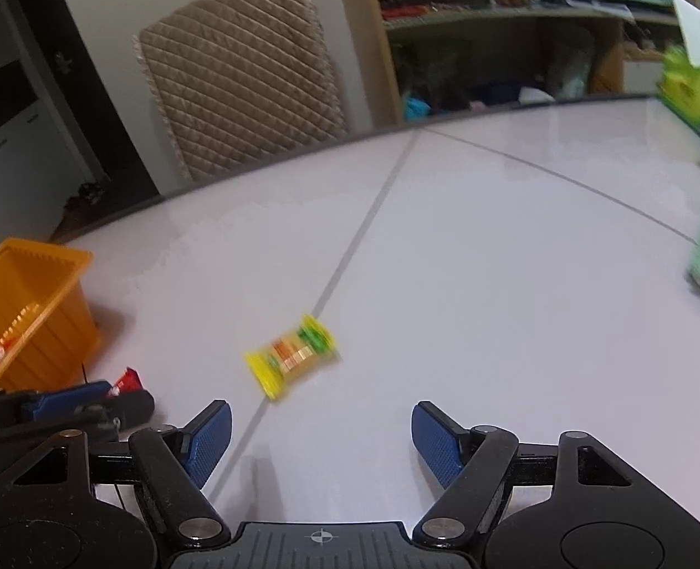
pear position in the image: can't see any pear
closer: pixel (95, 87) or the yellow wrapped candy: the yellow wrapped candy
